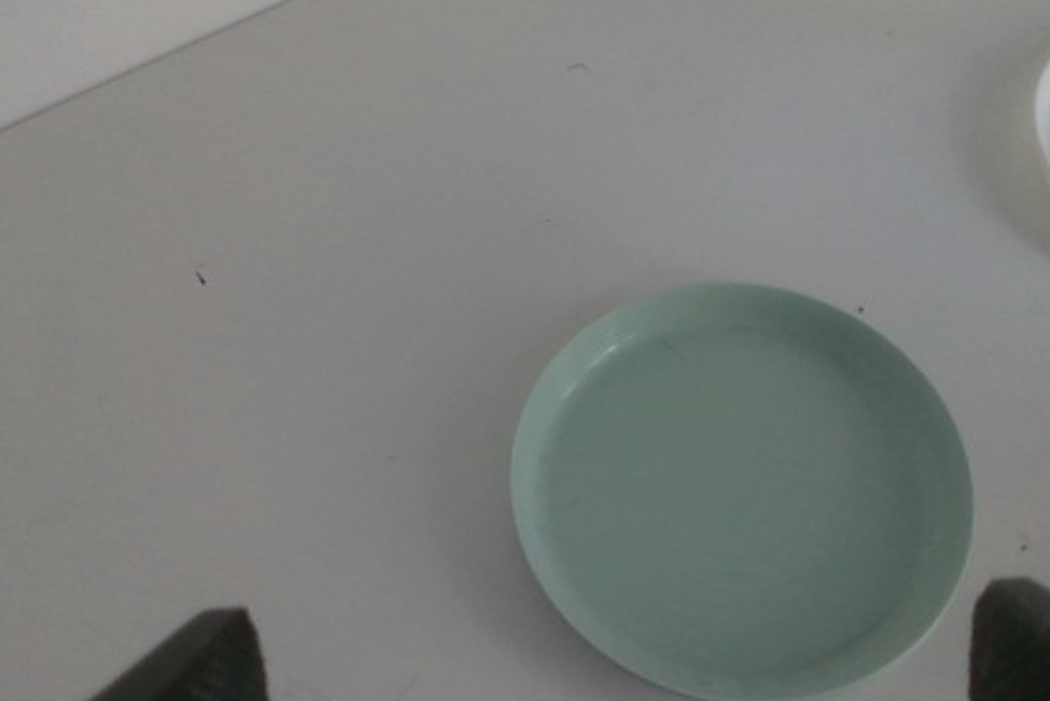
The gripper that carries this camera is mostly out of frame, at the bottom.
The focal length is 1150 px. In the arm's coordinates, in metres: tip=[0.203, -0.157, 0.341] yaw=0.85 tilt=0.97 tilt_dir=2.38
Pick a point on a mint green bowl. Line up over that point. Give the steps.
Mint green bowl: at (742, 485)
Where the gripper would land: below the image
Error right in the image ≈ 0.079 m
Error up in the image ≈ 0.207 m
Image right, in the arm's axes = (cos(yaw), sin(yaw)) = (cos(0.85), sin(0.85)) = (0.660, 0.751)
Image up, in the arm's axes = (-sin(yaw), cos(yaw)) = (-0.751, 0.660)
Move = error right * image right + error up * image up = 0.079 * (0.660, 0.751) + 0.207 * (-0.751, 0.660) = (-0.103, 0.196) m
Goal = tip + move = (0.203, -0.157) + (-0.103, 0.196) = (0.100, 0.039) m
Distance to move = sqrt((-0.103)^2 + 0.196^2) = 0.221 m
Lined up before moving (within 0.02 m)? 0.221 >= 0.02, so no
